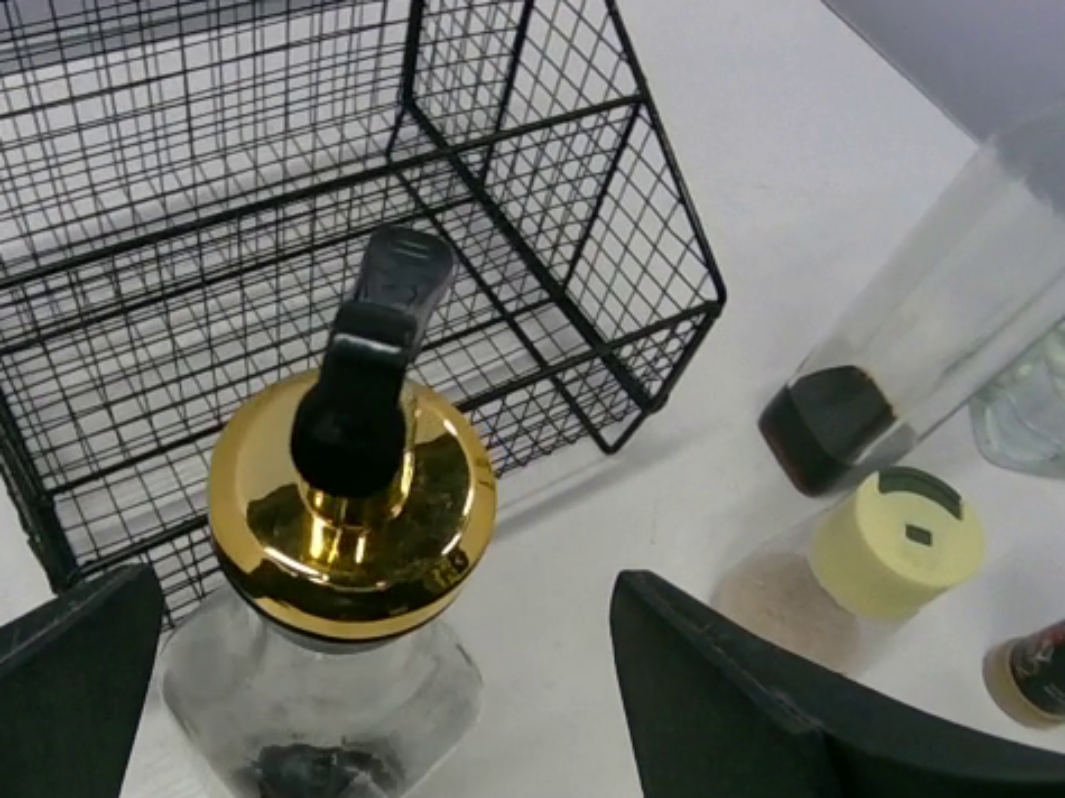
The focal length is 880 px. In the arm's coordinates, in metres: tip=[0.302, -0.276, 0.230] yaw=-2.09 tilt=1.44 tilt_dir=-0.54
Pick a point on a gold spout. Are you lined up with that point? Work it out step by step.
Gold spout: pixel (353, 496)
Going straight down, the gripper lands at: (384, 586)
Offset right in the image ~ -0.009 m
Offset up in the image ~ -0.024 m (measured in the arm's xy plane; from this camera angle, the point appears above the landing spot)
Image right, in the arm's axes = (cos(yaw), sin(yaw)) = (cos(-2.09), sin(-2.09)) = (-0.496, -0.868)
Image up, in the arm's axes = (-sin(yaw), cos(yaw)) = (0.868, -0.496)
Move = offset right * image right + offset up * image up = -0.009 * (-0.496, -0.868) + (-0.024) * (0.868, -0.496) = (-0.016, 0.020) m
New position = tip + move = (0.302, -0.276) + (-0.016, 0.020) = (0.286, -0.256) m
Distance to move = sqrt((-0.016)**2 + 0.020**2) = 0.026 m
Lined up (within 0.02 m)? 0.026 >= 0.02, so no
